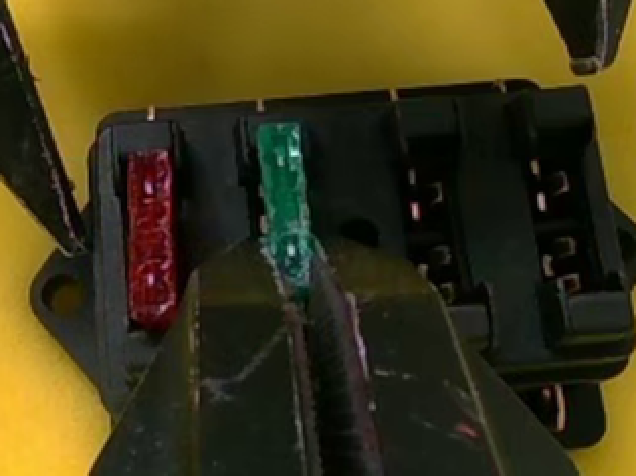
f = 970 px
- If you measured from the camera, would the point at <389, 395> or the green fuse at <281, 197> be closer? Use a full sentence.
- From the camera's viewpoint, the closer of the point at <389, 395> and the green fuse at <281, 197> is the point at <389, 395>.
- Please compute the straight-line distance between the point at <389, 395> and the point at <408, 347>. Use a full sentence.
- The real-world distance between the point at <389, 395> and the point at <408, 347> is approximately 0.5 centimeters.
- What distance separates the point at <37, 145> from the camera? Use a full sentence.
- The point at <37, 145> has a depth from the camera of 11.2 centimeters.
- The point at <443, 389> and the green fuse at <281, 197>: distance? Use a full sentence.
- Measured in 3D, the distance from the point at <443, 389> to the green fuse at <281, 197> is 4.0 centimeters.
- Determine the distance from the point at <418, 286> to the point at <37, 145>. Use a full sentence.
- Taking depth into account, the point at <418, 286> and the point at <37, 145> are 5.4 centimeters apart.
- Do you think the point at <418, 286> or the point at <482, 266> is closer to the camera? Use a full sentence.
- The point at <418, 286> and the point at <482, 266> differ in depth, and the closer of them is the point at <418, 286>.
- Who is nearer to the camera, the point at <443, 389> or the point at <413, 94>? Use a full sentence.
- Of the two, the point at <443, 389> and the point at <413, 94>, the one nearest the camera is the point at <443, 389>.
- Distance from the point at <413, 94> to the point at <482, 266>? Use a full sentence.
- Taking depth into account, the point at <482, 266> and the point at <413, 94> are 2.6 centimeters apart.
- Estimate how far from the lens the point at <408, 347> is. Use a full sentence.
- The distance between the lens and the point at <408, 347> is 7.2 centimeters.
